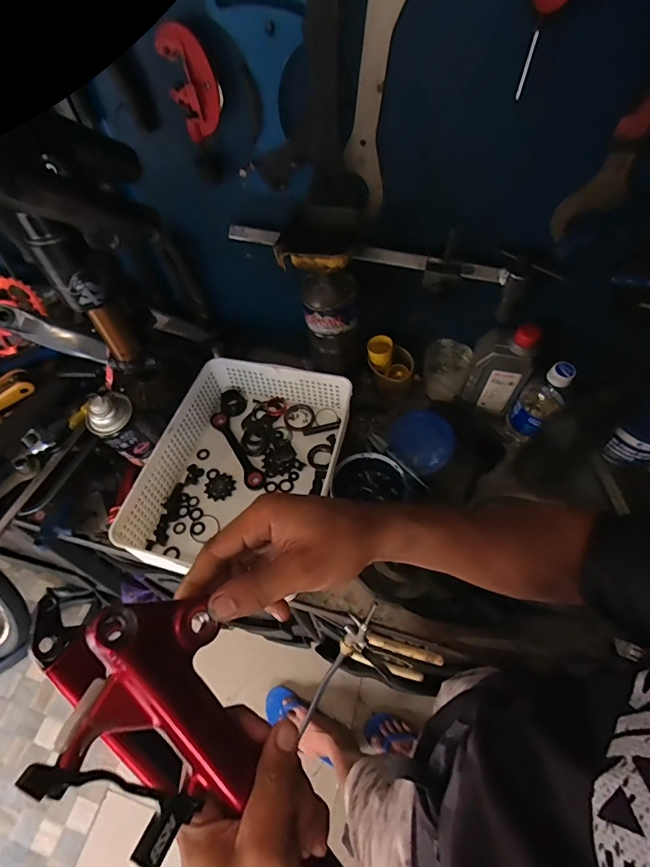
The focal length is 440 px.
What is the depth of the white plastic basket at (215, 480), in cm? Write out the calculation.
Edges: (300, 370), (183, 575)
Real span ≈ 34.5 cm
Span in pixels = sqrt((300 - 183)^2 + (575 - 370)^2) = 236 px
Depth = focal length * real span / span in pixels = 440 * 34.5 / 236 = 64.3 cm
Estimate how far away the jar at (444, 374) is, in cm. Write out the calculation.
Edges: (446, 338), (446, 402)
Real span ≈ 10.5 cm
Span in pixels = 402 - 338 = 64 px
Depth = focal length * real span / span in pixels = 440 * 10.5 / 64 = 72.2 cm
